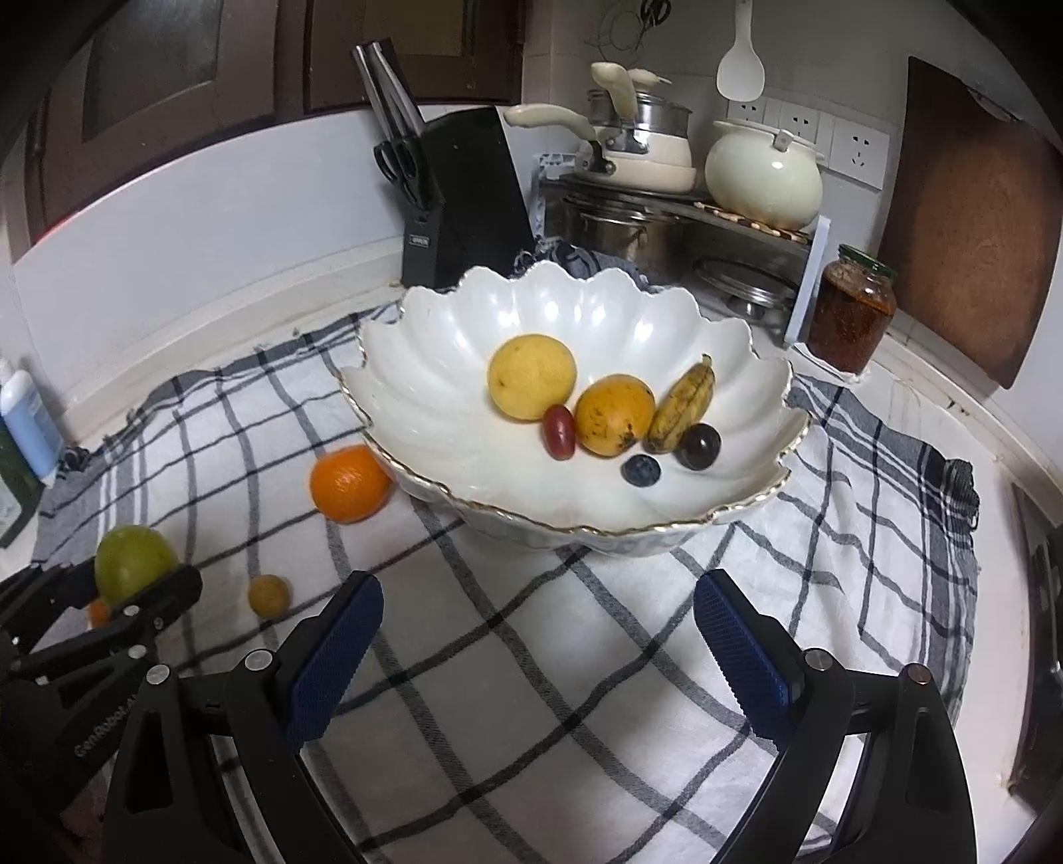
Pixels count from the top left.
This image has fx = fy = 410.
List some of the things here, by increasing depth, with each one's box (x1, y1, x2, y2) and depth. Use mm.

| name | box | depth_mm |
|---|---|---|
| small brown longan | [247, 574, 291, 620] | 163 |
| yellow round fruit | [575, 374, 655, 457] | 232 |
| blueberry | [621, 454, 661, 487] | 233 |
| dark purple grape | [676, 423, 721, 471] | 234 |
| yellow round fruit | [488, 334, 577, 421] | 240 |
| ripe banana | [644, 354, 715, 454] | 254 |
| white scalloped bowl | [343, 262, 809, 556] | 275 |
| glass sauce jar | [807, 245, 897, 374] | 330 |
| black knife block | [399, 107, 534, 290] | 411 |

